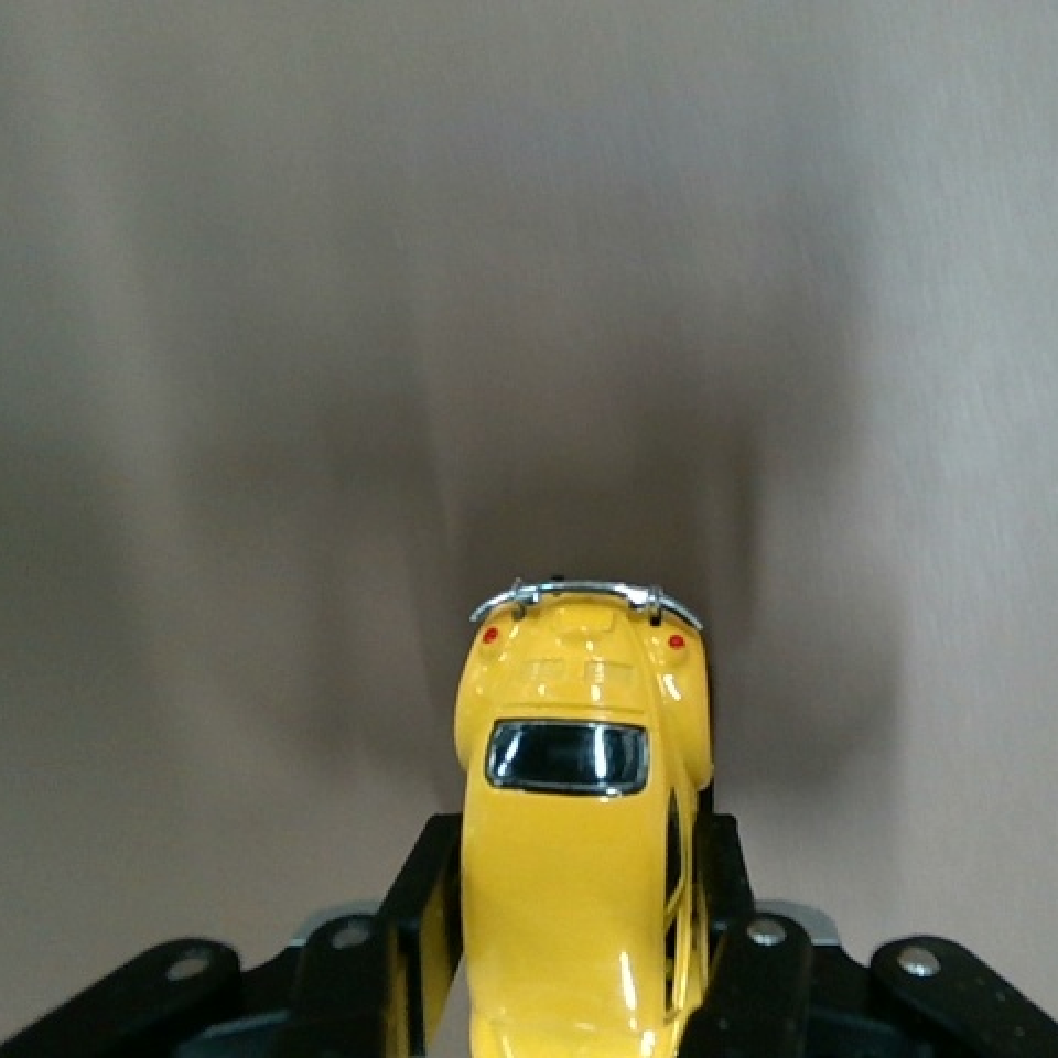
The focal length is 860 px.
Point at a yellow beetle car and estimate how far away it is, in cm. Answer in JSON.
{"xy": [585, 750], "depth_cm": 13.4}
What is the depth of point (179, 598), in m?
0.17
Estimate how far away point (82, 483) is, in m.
0.17
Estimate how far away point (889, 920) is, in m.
0.17
